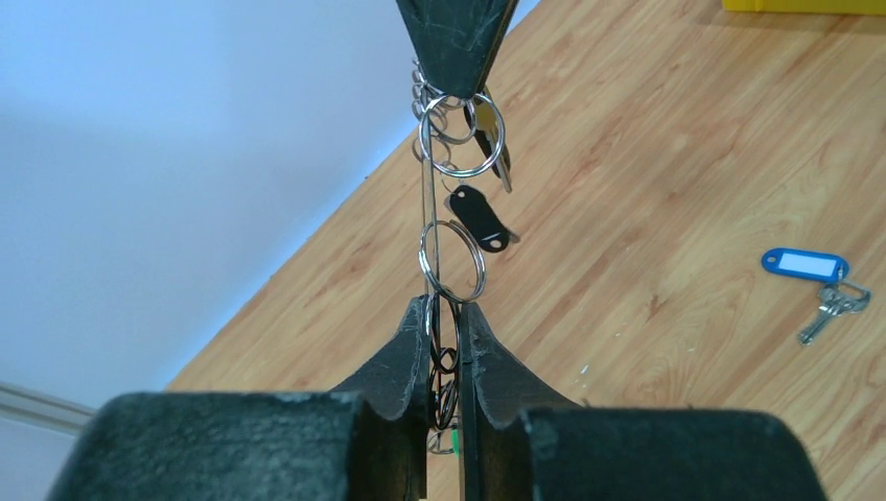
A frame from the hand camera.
[request] If a perception system reported the blue-tagged key at (x=795, y=263)'s side relative to the gripper in the camera view with left and right swapped by a bug, which side would it report, right or left?
[reply] left
[request] If only the right half of the picture were blacked out, would the blue-tagged key at (x=795, y=263) be mostly blacked out too?
[reply] yes
